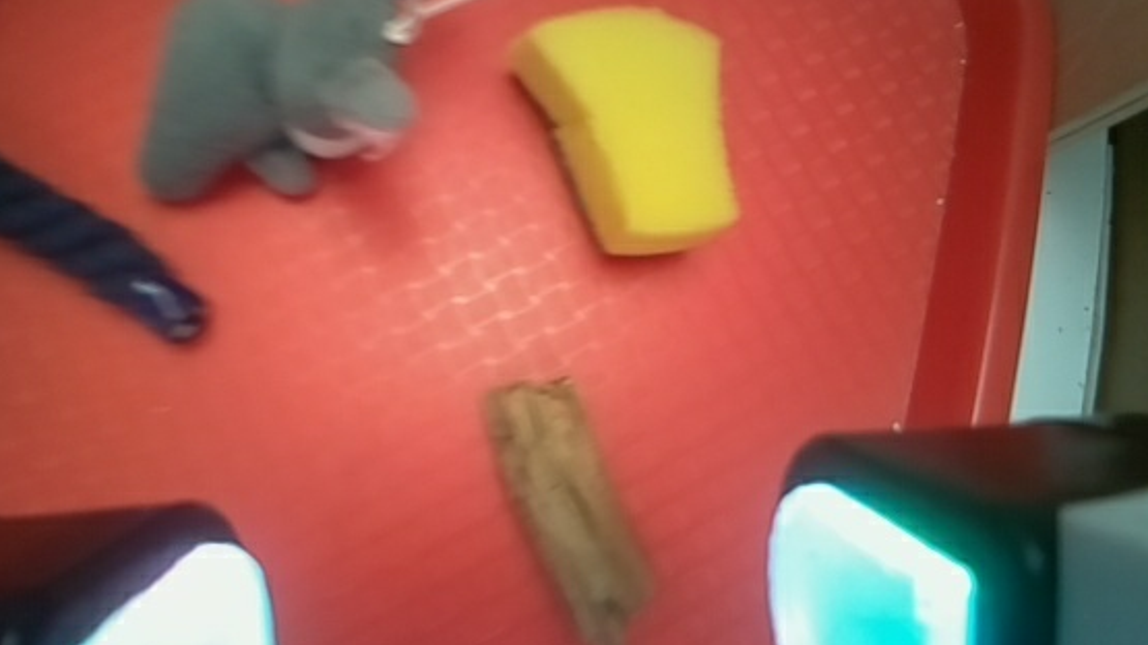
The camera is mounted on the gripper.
### Which way could the sponge slide in the image and risk hitting the mouse, right or left?
A. right B. left
B.

### Dragging the mouse pointer from the sponge to the mouse in this image, which way would it move, right or left?
A. right B. left
B.

### Plotting raw top-origin pixel (x, y) centers on a standard y-up chart, which point sits nearer the chart's top, the chip at (569, 513) or the mouse?
A. the mouse B. the chip
B.

